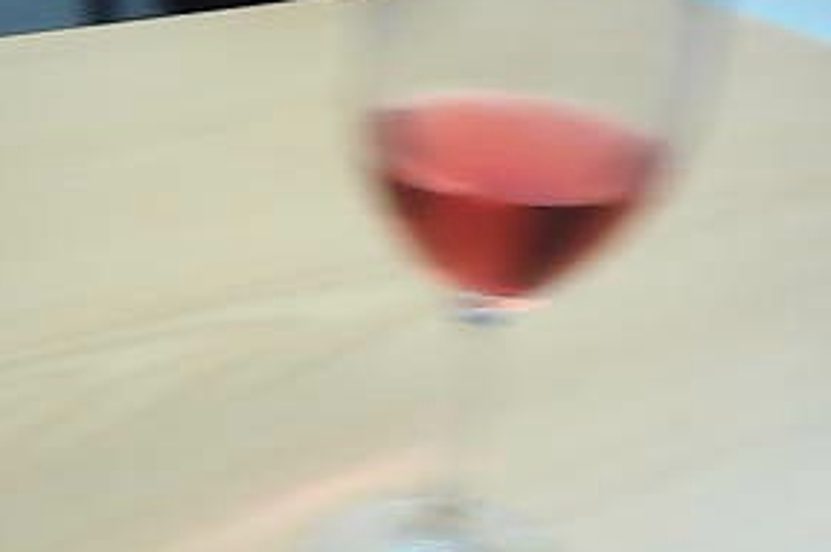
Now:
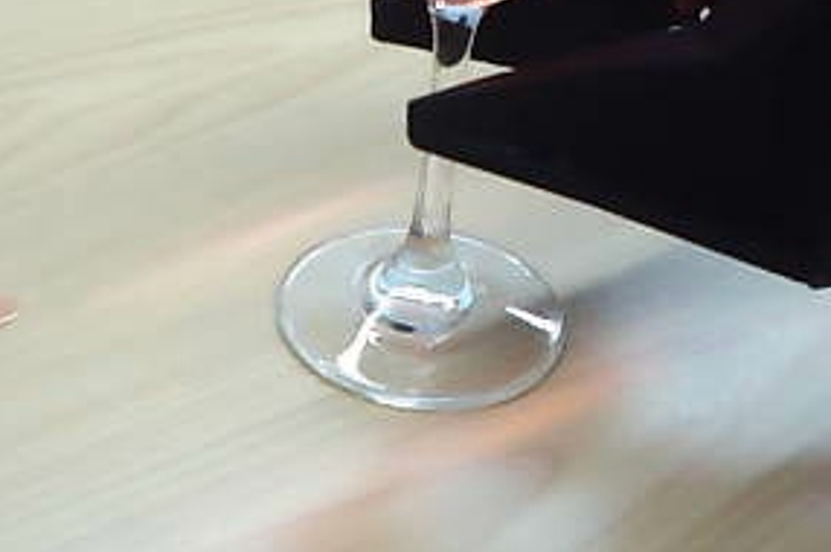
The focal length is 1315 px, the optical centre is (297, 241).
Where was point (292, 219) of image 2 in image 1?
[319, 487]
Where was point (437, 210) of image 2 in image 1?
[456, 481]
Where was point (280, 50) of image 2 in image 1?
[312, 320]
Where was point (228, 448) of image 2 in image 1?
out of view
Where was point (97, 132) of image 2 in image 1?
[140, 399]
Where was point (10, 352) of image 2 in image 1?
out of view
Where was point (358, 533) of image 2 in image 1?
out of view
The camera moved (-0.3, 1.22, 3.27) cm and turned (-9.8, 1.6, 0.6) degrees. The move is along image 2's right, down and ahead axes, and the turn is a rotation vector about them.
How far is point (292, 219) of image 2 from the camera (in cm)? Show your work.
In image 1: (319, 487)
Lens distortion: small
With the camera's turn undone = (319, 487) rotated by (9.8, -1.6, -0.6) degrees = (283, 259)
Disparity in y = 259 - 219 = 40 px
Pixels from centre = 259 - 241 = 18 px
Depth = (focal length × move down - pixels from centre × move ahead) / disparity = (1315 × 1.22 - 18 × 3.27) / 40 = (1604.3 - 58.86) / 40 = 1545.44 / 40 = 38.6 cm
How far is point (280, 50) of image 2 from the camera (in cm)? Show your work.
In image 1: (312, 320)
Lens distortion: small
With the camera's turn undone = (312, 320) rotated by (9.8, -1.6, -0.6) degrees = (275, 94)
Disparity in y = 94 - 50 = 44 px
Pixels from centre = 94 - 241 = -147 px
Depth = (focal length × move down - pixels from centre × move ahead) / disparity = (1315 × 1.22 - (-147) × 3.27) / 44 = (1604.3 - (-480.69)) / 44 = 2084.99 / 44 = 47.4 cm
